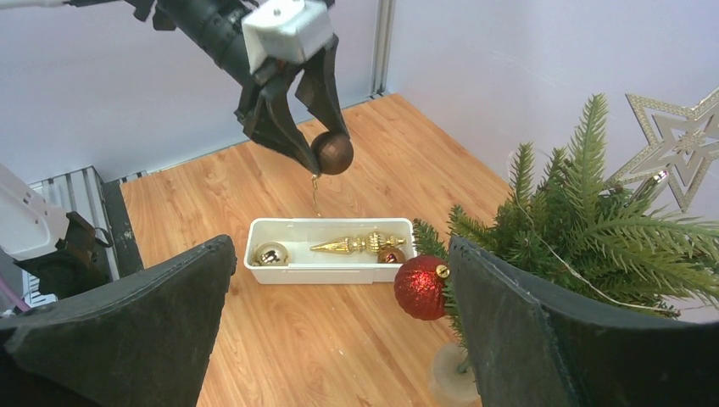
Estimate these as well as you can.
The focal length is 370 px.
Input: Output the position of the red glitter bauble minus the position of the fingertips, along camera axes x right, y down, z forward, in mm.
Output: (64, 44, 163)
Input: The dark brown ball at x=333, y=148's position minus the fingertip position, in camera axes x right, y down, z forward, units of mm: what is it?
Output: (-17, -72, 226)
